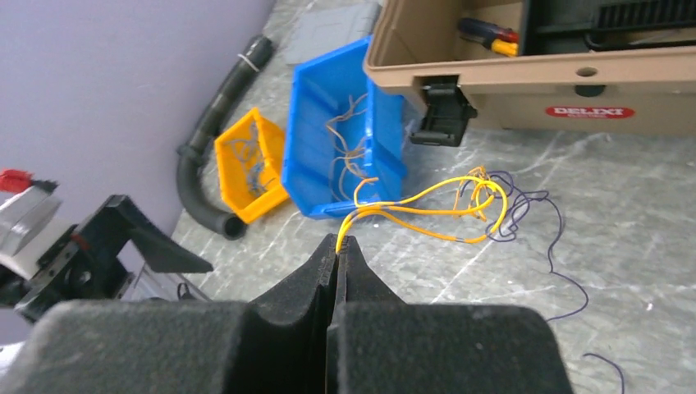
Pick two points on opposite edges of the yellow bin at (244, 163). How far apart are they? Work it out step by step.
Real size ≈ 19.5 cm
Edges: (245, 114), (260, 216)
Size in the image = sqrt((260 - 245)^2 + (216 - 114)^2) = 103 px
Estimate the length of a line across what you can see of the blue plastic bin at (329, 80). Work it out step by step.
Real size ≈ 17.2 cm
Edges: (287, 130), (400, 125)
Size in the image = sqrt((400 - 287)^2 + (130 - 125)^2) = 113 px
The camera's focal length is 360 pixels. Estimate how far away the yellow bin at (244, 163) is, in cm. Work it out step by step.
Distance from the camera = focal length * real size / size in the image = 360 * 19.5 / 103 = 68.2 cm
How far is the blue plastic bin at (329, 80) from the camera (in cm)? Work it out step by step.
Distance from the camera = focal length * real size / size in the image = 360 * 17.2 / 113 = 54.8 cm
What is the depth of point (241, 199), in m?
0.665
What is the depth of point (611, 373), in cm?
35.0
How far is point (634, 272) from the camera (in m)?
0.363
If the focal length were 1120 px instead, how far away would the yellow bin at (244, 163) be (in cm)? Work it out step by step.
Distance from the camera = focal length * real size / size in the image = 1120 * 19.5 / 103 = 212.0 cm
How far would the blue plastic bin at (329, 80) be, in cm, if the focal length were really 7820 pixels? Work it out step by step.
Distance from the camera = focal length * real size / size in the image = 7820 * 17.2 / 113 = 1190.3 cm
